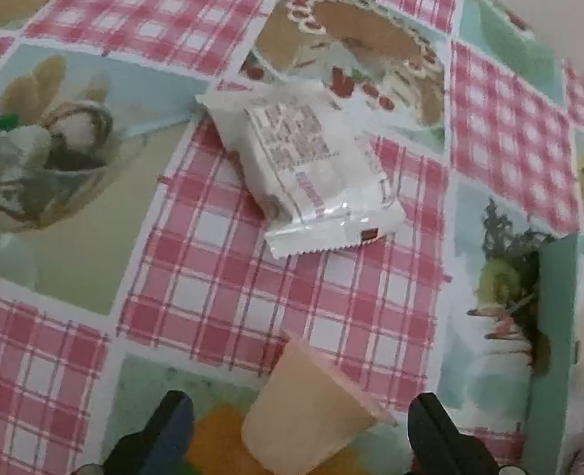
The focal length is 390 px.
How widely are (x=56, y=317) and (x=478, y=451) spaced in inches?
5.46

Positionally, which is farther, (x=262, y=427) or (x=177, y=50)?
(x=177, y=50)

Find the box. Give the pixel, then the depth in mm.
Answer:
(553, 354), 153 mm

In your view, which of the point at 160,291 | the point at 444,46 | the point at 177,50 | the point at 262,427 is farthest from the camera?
the point at 444,46

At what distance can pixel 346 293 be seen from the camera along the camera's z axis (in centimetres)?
15.3

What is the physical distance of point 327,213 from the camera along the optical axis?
5.50 inches

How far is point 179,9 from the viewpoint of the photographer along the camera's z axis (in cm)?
18.9

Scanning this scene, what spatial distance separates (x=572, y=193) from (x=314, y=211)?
0.220 m

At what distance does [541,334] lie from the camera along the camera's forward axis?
169 millimetres

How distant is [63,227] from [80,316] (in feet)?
0.118

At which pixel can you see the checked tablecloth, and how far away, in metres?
[229, 291], 0.141 metres

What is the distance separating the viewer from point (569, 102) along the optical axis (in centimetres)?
26.7

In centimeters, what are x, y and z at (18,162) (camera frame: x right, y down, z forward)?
(-11.5, -3.6, 13.5)

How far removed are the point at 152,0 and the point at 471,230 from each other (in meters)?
0.218

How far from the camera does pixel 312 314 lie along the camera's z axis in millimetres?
146

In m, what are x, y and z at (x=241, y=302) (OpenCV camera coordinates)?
(-0.018, 0.024, 0.140)

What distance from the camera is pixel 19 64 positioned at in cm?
15.2

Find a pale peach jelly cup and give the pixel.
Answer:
(311, 418)

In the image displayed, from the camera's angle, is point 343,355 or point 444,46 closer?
point 343,355

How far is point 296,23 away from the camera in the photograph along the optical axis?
0.676ft

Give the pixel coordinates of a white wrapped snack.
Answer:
(311,164)
